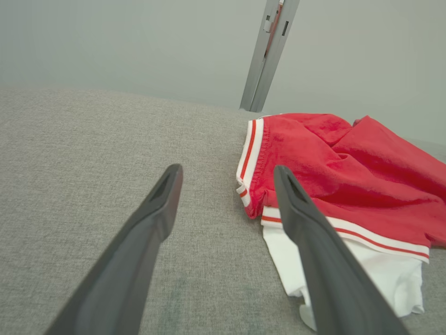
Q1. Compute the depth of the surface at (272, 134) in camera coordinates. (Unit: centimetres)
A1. ~21.4cm

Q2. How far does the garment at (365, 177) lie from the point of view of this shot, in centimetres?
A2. ~21.9cm

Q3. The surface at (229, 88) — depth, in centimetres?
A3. ~66.3cm

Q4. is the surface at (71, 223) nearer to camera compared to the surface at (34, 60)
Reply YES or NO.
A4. YES

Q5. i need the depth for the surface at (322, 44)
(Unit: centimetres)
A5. ~60.5cm

